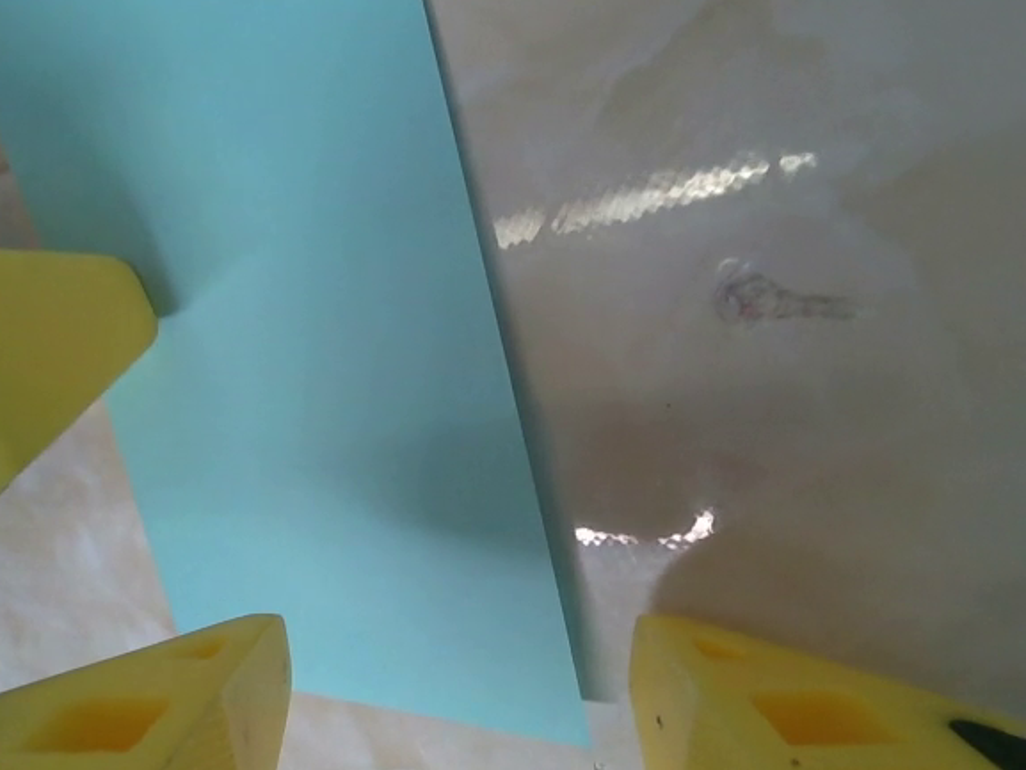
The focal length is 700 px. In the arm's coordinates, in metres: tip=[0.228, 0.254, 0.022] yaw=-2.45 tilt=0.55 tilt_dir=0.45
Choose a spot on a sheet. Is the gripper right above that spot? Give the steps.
Sheet: pixel (297, 342)
Spot straight below the gripper: (508, 593)
Error right in the picture ≈ -0.037 m
Error up in the picture ≈ 0.034 m
Picture right, in the arm's axes = (cos(yaw), sin(yaw)) = (cos(-2.45), sin(-2.45)) = (-0.770, -0.638)
Picture up, in the arm's axes = (-sin(yaw), cos(yaw)) = (0.638, -0.770)
Move = error right × picture right + error up × picture up = -0.037 × (-0.770, -0.638) + 0.034 × (0.638, -0.770) = (0.050, -0.003) m
Target = tip + move = (0.228, 0.254) + (0.050, -0.003) = (0.278, 0.251) m
Distance to move = √(0.050² + (-0.003)²) = 0.050 m
Lined up (within 0.02 m)? 0.050 ≥ 0.02, so no
